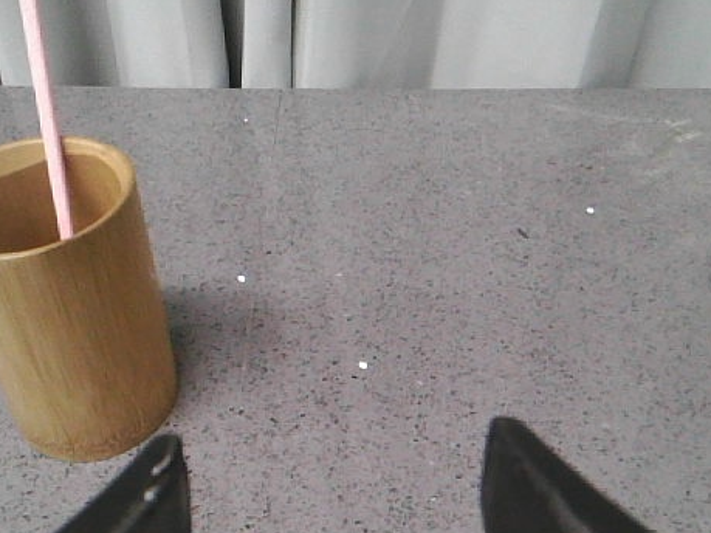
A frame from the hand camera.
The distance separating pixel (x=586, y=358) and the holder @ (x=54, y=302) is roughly 26.8 cm.
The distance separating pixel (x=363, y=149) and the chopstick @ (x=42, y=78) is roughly 28.2 cm.
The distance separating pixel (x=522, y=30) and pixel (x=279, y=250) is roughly 29.2 cm.
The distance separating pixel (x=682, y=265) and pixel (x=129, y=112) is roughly 41.2 cm.
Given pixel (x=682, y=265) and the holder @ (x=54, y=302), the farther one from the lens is pixel (x=682, y=265).
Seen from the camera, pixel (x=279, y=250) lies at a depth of 47.2 cm.
